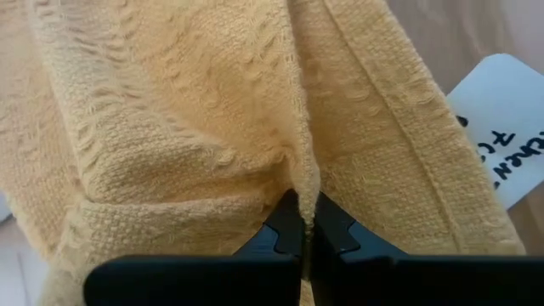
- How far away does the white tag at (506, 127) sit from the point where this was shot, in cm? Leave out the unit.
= 8.4
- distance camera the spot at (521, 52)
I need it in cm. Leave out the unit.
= 8.1
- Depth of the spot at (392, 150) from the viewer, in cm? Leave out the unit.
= 10.0
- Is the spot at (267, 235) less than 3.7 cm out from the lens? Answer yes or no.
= No.
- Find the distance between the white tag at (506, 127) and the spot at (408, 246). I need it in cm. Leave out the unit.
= 4.9
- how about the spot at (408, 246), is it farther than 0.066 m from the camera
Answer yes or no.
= Yes.
